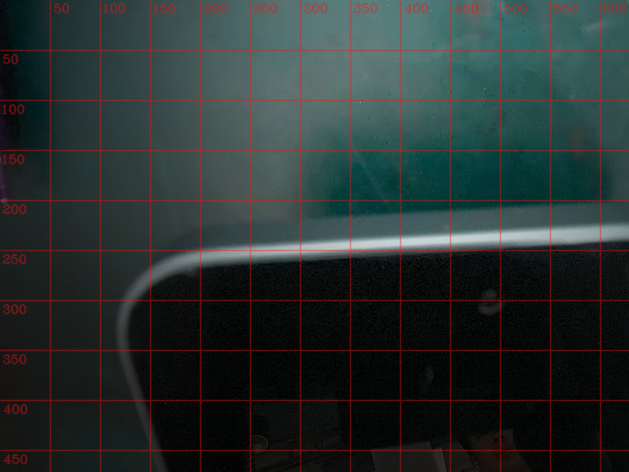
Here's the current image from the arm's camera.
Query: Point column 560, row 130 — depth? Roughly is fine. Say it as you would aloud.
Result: seven centimetres
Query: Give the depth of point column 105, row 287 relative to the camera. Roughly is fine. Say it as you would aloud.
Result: eleven centimetres
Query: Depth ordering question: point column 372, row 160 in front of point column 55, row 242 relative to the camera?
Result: yep
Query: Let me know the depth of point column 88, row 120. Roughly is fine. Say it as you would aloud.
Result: nine centimetres
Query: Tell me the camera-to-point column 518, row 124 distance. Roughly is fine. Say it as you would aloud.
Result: seven centimetres
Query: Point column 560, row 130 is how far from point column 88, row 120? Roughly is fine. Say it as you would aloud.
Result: eight centimetres
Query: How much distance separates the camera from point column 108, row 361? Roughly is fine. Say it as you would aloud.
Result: eleven centimetres
